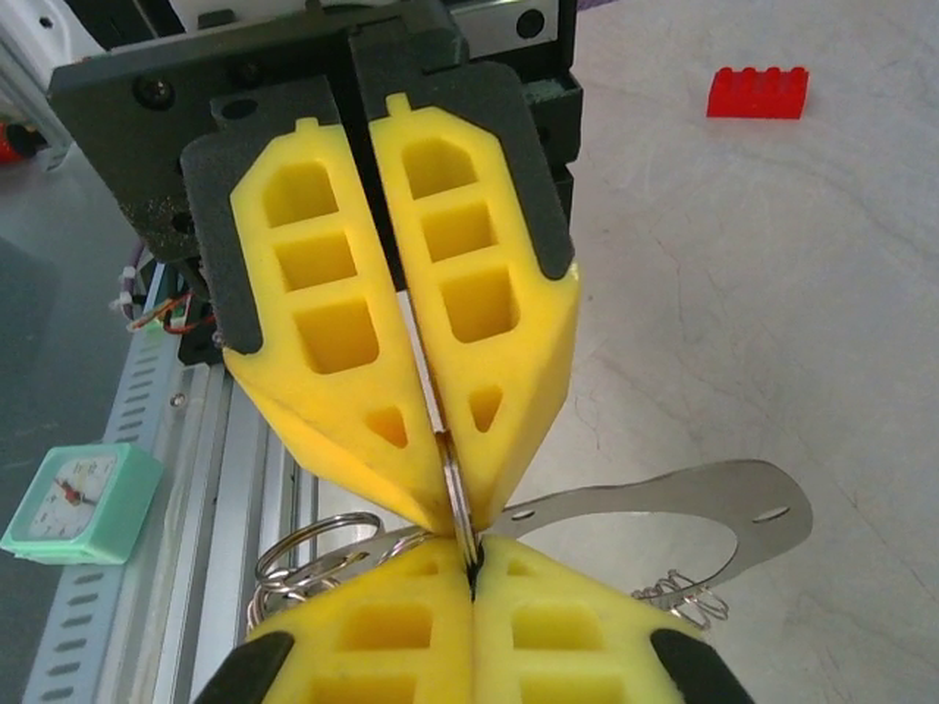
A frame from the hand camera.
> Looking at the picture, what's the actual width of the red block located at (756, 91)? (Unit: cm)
3.5 centimetres, roughly.
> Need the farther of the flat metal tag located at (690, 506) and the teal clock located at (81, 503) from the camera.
the teal clock
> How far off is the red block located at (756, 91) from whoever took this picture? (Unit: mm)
About 413 millimetres from the camera.
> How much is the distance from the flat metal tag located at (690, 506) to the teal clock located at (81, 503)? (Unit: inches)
About 12.5 inches.
